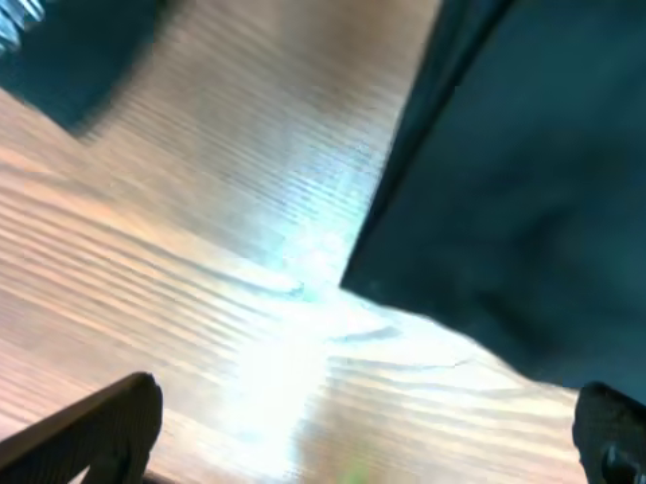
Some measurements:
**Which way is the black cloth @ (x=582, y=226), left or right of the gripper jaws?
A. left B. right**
B

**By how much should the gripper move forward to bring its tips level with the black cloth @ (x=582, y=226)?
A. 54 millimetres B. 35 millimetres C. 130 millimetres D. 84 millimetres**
A

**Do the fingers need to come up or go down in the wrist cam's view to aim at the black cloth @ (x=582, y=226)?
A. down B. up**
B

